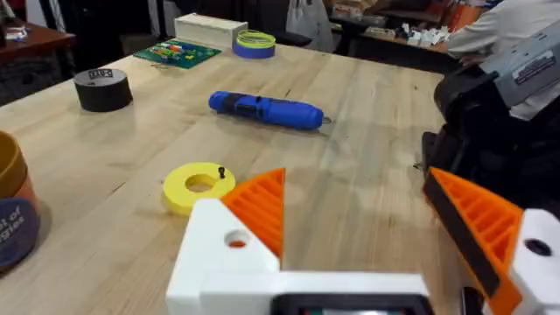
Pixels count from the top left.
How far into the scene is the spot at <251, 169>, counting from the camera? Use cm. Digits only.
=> 46.4
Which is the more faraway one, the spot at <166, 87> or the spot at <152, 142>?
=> spot at <166, 87>
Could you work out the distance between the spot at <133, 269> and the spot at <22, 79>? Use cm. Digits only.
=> 305.5
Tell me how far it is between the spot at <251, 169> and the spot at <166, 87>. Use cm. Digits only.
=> 32.6
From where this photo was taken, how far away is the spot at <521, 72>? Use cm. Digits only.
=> 34.8
